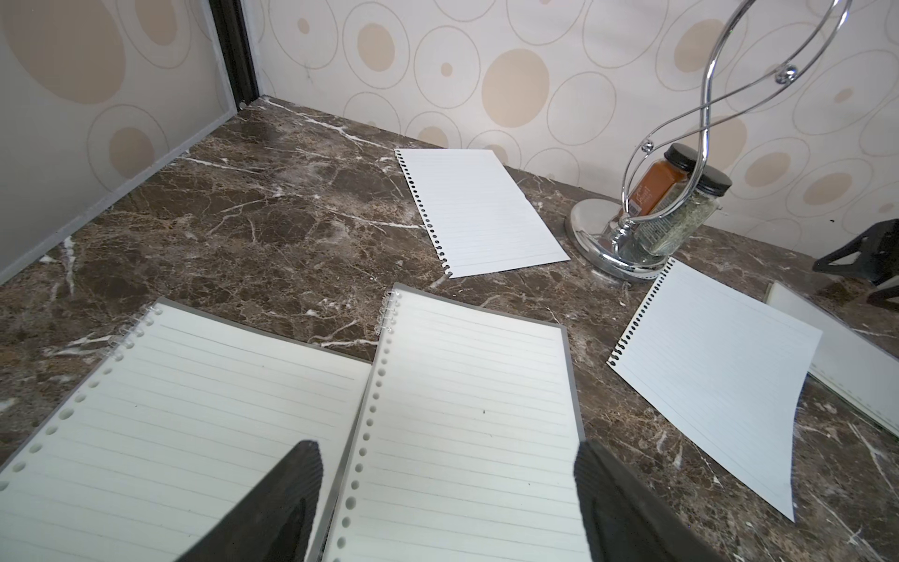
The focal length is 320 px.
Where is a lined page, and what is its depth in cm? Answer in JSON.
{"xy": [488, 231], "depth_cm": 41.6}
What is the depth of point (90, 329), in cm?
24.0
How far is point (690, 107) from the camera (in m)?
0.486
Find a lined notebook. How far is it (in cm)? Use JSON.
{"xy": [457, 486], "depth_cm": 22.4}
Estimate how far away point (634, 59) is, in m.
0.455
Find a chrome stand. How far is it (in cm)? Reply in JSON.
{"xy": [600, 225], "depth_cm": 44.4}
